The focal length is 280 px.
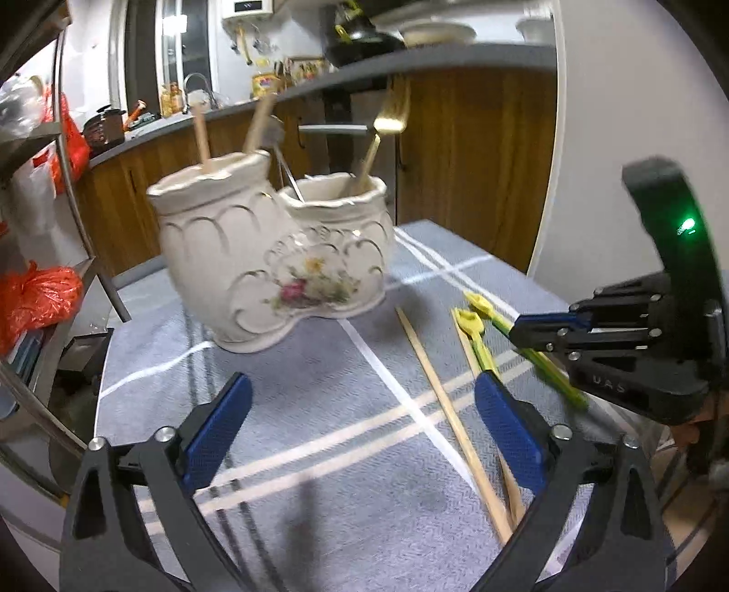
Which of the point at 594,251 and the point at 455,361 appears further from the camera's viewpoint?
the point at 594,251

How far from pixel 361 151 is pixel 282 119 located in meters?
0.753

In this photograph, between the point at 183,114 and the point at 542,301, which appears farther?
the point at 183,114

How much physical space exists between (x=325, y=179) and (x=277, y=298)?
0.111m

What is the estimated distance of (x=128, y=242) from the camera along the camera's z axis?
1139 millimetres

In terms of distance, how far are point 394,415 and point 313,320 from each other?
0.105 m

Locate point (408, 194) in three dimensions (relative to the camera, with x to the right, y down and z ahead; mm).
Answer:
(116, -253, 640)

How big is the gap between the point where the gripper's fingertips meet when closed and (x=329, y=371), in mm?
61

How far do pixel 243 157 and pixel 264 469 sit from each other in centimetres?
20.4

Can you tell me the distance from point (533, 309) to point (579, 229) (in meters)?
0.128

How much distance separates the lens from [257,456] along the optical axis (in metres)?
0.136

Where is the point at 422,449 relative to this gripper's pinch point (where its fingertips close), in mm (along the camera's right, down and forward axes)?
(34, 49, 7)

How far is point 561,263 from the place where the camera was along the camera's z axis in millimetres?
275

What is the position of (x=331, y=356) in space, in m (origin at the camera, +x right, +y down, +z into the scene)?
(-0.021, 0.041, 0.197)

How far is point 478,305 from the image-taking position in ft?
0.711

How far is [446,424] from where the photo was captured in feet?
0.487

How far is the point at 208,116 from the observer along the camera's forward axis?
1.054 meters

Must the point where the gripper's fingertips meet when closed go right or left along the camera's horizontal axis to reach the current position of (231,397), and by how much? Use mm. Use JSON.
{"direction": "left", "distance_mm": 47}

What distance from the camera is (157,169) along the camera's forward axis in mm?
1051

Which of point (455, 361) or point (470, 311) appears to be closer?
point (455, 361)

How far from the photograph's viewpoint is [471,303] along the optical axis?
0.722ft

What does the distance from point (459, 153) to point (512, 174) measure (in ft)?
0.395

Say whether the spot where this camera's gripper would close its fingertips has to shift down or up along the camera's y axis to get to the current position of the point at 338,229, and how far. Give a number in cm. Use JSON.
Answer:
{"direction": "up", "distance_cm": 7.9}

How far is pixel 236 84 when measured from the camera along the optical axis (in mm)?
1385

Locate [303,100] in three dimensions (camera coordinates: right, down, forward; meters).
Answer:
(-0.232, -0.802, 0.908)

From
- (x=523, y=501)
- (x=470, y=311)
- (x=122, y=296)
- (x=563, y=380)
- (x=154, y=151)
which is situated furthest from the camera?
(x=122, y=296)

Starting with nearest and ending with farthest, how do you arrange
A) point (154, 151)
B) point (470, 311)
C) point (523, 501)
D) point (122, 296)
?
1. point (523, 501)
2. point (470, 311)
3. point (154, 151)
4. point (122, 296)
